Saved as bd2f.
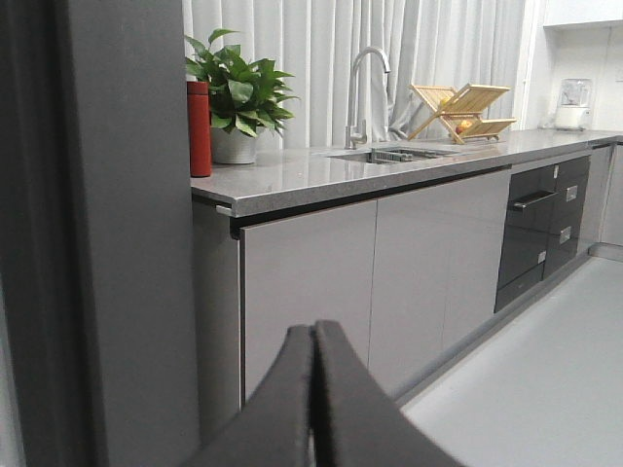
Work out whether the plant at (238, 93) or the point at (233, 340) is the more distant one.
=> the plant at (238, 93)
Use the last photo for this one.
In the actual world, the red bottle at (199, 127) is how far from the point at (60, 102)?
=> ~69.7 centimetres
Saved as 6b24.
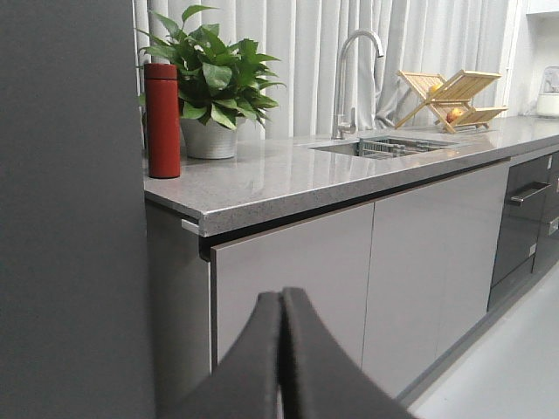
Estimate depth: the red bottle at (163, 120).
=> ~92.9 centimetres
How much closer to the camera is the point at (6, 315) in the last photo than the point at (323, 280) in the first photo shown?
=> 61.5 centimetres
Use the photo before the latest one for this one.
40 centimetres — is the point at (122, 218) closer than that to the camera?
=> no
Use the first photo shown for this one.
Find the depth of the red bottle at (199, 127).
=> ~109.9 centimetres
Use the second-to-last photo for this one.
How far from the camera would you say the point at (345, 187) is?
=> ~115.5 centimetres
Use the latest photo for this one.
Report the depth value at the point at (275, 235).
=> ~82.6 centimetres
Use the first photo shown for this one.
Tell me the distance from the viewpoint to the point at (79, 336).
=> ~46.0 centimetres
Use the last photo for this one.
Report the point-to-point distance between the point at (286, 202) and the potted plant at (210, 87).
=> ~42.8 centimetres
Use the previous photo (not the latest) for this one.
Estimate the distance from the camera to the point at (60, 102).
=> ~41.4 centimetres
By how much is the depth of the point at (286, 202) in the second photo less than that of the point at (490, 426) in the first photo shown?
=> 85.3 centimetres
